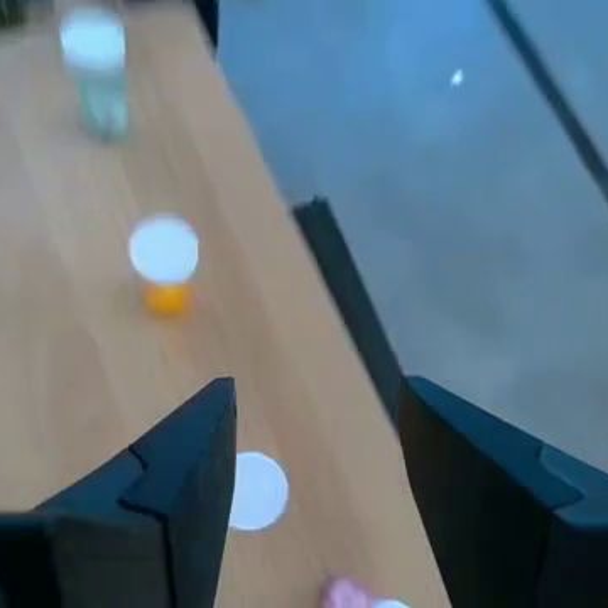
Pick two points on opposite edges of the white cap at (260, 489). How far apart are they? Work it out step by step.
True size ≈ 2.6 cm
Opposite edges: (256, 531), (265, 455)
Apparent size = √((265 - 256)² + (531 - 455)²) = 77 px
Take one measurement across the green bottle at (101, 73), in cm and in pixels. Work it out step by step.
True size ≈ 2.4 cm
Opposite edges: (70, 75), (124, 72)
Apparent size = √((124 - 70)² + (75 - 72)²) = 54 px
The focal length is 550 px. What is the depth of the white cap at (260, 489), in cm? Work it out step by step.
Distance from the camera = focal length × true size / apparent size = 550 × 2.6 / 77 = 18.6 cm
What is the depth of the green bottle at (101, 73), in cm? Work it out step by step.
Distance from the camera = focal length × true size / apparent size = 550 × 2.4 / 54 = 24.4 cm
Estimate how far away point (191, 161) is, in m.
0.290
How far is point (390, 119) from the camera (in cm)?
151.8
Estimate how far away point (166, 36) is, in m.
0.308
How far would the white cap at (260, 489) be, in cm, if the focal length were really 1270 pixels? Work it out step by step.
Distance from the camera = focal length × true size / apparent size = 1270 × 2.6 / 77 = 42.9 cm
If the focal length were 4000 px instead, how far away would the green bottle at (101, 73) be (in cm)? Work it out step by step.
Distance from the camera = focal length × true size / apparent size = 4000 × 2.4 / 54 = 177.8 cm
